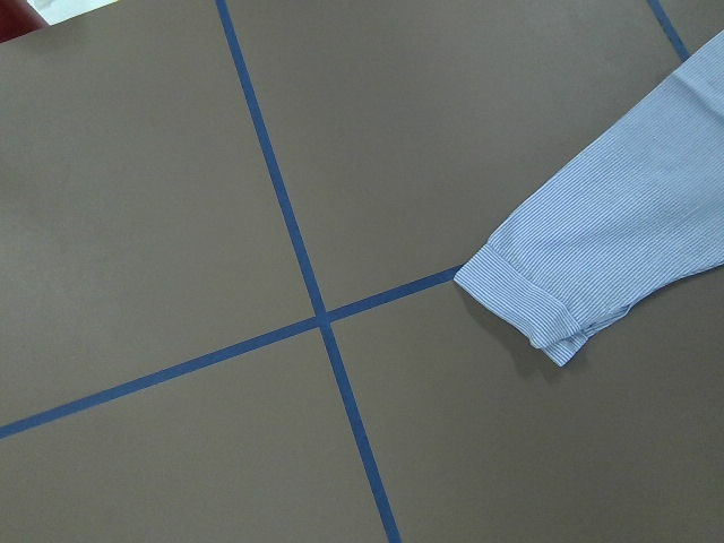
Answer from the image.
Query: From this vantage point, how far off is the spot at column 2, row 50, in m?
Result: 0.551
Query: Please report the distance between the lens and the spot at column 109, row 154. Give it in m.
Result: 0.513
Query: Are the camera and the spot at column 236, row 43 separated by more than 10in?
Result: Yep
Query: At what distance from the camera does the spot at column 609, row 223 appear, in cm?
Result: 45.8
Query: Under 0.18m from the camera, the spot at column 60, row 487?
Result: Nope
